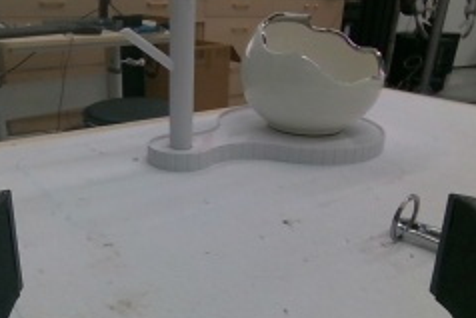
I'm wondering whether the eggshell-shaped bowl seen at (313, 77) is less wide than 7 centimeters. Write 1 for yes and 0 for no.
0
